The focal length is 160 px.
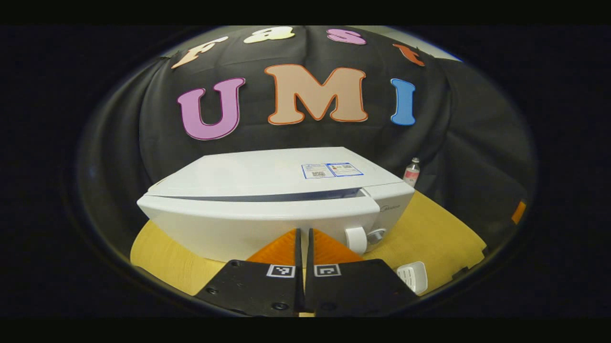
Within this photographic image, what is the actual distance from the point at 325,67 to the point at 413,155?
51.5 centimetres

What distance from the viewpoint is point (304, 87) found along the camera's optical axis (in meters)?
0.430

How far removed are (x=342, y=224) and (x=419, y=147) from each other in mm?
577

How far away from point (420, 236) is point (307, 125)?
0.538 m

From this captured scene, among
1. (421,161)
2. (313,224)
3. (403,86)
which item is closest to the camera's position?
(313,224)

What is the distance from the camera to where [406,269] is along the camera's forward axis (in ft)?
0.671

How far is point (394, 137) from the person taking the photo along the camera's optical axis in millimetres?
508

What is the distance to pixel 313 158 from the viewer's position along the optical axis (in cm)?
28.5

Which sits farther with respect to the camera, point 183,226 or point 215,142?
point 215,142

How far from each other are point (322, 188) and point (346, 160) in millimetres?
126

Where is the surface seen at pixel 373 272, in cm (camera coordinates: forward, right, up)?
(6.4, 4.0, -6.5)

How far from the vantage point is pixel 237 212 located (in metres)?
0.134

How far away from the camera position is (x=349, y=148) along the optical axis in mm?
556

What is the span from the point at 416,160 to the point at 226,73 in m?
0.796

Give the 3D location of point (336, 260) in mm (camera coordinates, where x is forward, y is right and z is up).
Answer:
(87, 21, -68)

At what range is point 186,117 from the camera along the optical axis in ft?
1.457

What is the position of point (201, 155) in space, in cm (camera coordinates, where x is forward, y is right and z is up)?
(51.4, -42.4, 8.5)

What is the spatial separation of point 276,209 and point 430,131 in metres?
0.660

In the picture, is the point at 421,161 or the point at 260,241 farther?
the point at 421,161

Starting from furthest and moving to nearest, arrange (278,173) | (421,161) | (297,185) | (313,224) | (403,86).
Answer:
1. (421,161)
2. (403,86)
3. (278,173)
4. (297,185)
5. (313,224)

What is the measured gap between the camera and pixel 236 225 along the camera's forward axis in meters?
0.136

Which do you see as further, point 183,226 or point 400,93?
point 400,93

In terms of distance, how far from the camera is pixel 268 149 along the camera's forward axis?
0.525 m
